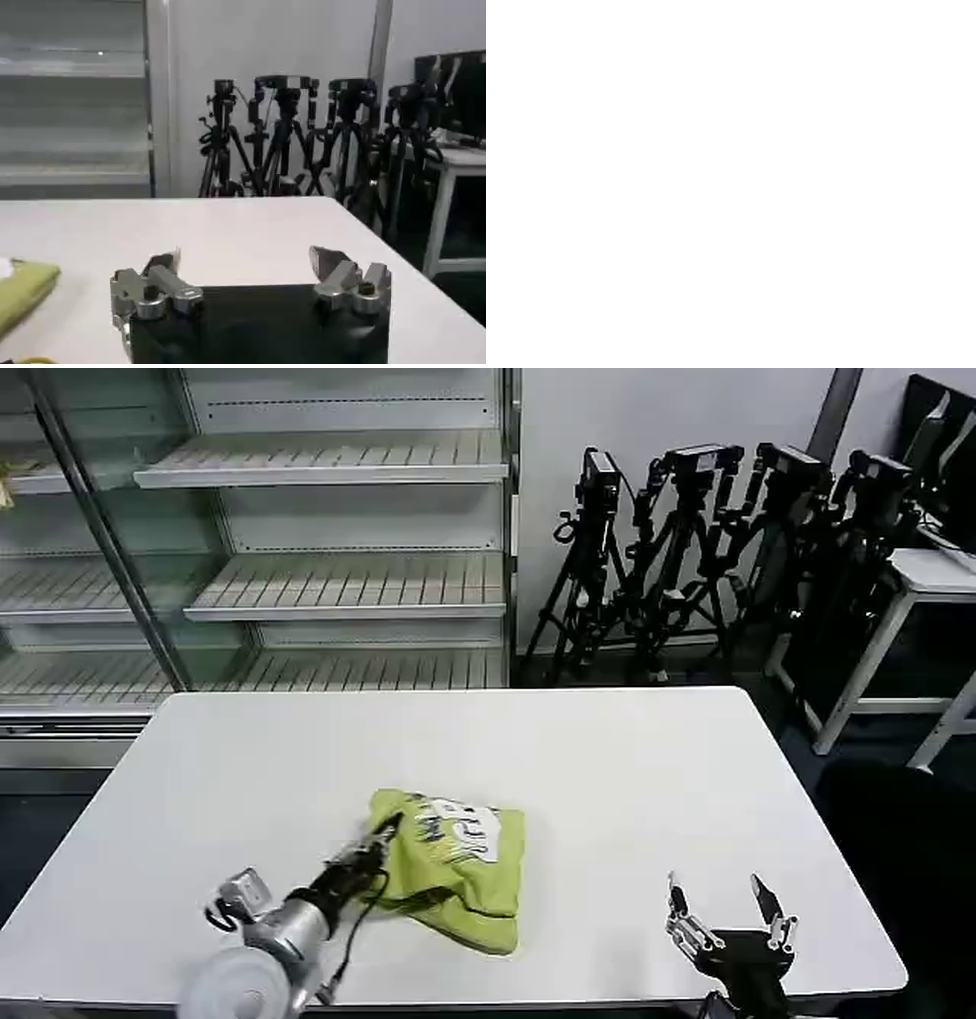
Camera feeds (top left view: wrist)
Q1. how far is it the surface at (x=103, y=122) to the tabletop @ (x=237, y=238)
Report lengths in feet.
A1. 3.8ft

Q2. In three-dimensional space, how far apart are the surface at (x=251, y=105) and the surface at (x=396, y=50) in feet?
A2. 3.3ft

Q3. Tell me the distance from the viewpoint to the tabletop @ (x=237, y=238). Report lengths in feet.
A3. 1.8ft

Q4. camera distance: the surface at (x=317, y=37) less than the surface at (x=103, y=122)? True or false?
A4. false

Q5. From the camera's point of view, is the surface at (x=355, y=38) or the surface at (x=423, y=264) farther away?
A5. the surface at (x=355, y=38)

